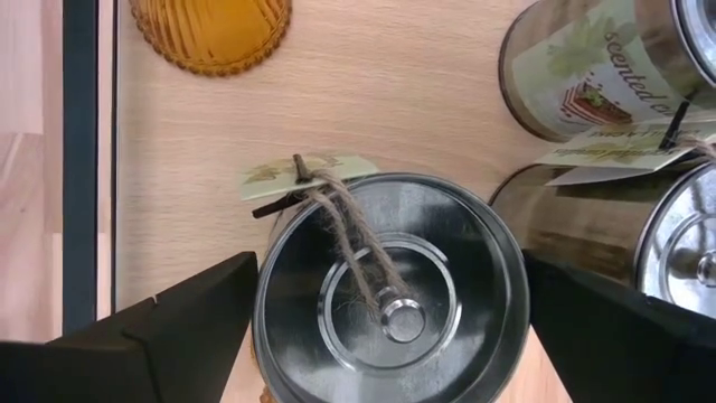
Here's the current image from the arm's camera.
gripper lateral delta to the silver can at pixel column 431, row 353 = 1 centimeter to the right
